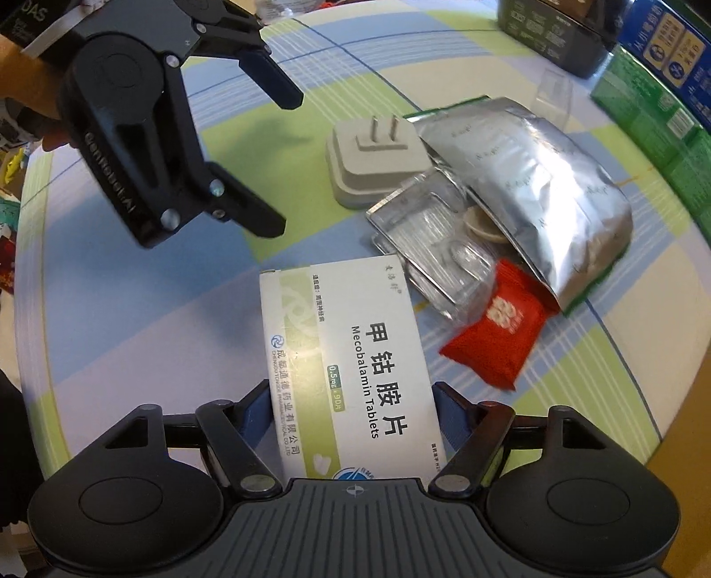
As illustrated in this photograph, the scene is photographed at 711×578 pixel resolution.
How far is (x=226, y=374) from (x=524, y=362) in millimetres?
158

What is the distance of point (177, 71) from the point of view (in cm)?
9.8

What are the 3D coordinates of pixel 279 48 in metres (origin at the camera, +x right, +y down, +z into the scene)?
(-0.084, -0.291, 0.282)

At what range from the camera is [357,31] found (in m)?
0.297

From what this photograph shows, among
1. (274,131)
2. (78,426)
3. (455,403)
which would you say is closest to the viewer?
(455,403)

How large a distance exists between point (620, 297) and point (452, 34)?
36.7 cm

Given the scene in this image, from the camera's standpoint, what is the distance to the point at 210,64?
0.274 meters

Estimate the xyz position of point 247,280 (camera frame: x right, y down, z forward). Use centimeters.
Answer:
(-6.1, -1.6, 18.5)

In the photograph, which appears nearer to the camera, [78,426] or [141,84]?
[141,84]

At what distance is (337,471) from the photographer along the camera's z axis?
11.2 centimetres

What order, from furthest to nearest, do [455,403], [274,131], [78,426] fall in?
[274,131] > [78,426] > [455,403]

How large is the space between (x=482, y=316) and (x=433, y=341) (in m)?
0.030

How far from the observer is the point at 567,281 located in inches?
5.75

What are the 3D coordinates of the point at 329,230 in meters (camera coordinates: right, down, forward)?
(-0.015, -0.047, 0.199)

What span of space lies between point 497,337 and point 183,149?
163 mm

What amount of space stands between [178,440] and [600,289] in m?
0.254

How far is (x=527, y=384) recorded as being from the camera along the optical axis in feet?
0.552

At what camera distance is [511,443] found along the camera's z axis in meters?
0.081

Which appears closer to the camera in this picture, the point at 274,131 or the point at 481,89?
the point at 274,131

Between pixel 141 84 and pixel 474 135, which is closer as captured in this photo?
pixel 141 84

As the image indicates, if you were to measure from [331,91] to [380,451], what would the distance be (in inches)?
11.07

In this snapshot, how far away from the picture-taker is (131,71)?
7.9 cm

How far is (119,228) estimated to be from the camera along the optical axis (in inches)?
7.74
